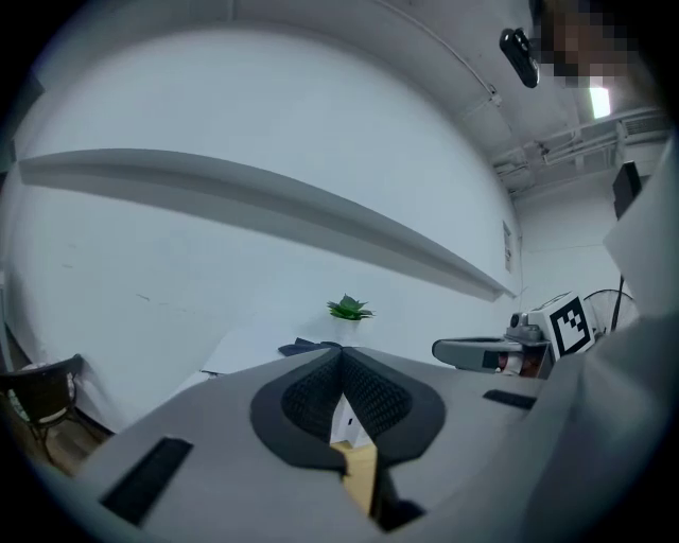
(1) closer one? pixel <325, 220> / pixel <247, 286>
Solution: Pixel <247, 286>.
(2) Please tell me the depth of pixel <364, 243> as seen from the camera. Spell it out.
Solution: Seven hundred eighteen millimetres.
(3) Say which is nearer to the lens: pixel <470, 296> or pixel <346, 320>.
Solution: Pixel <346, 320>.
